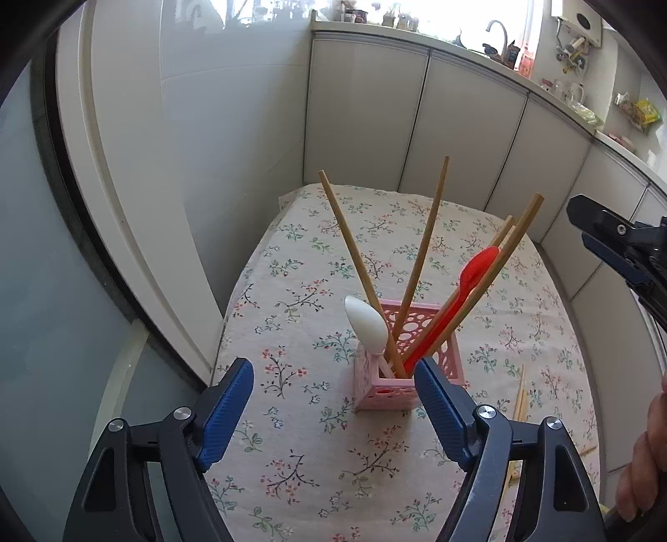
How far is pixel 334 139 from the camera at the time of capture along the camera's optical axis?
86.4 centimetres

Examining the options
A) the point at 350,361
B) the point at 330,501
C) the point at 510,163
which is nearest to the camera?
the point at 330,501

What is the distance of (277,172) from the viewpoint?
70.4 cm

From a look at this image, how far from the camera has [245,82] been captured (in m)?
0.361

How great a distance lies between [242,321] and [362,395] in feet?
0.542

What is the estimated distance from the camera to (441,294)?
37.8cm

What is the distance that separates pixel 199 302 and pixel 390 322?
0.182 meters

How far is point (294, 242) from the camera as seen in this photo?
405 millimetres

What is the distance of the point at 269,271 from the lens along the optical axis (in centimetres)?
35.3

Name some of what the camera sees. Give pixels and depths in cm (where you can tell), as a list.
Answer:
- glossy wall panel (234, 138): 40.9 cm
- floral tablecloth (317, 275): 37.1 cm
- white spoon (367, 325): 17.1 cm
- pink perforated basket (411, 377)
- red spoon (467, 288): 19.7 cm

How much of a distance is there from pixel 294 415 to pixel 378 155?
37.23 inches

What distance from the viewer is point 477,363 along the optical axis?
30.0 cm

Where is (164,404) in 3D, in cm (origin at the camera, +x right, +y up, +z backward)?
(-16.0, -10.4, -18.5)

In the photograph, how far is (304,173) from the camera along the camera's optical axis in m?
1.000

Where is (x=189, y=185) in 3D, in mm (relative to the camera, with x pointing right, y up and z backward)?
(-226, 168, -328)

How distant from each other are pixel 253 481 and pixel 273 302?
21.8 centimetres

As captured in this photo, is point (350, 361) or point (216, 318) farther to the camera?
point (350, 361)

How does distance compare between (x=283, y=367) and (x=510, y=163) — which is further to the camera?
(x=510, y=163)
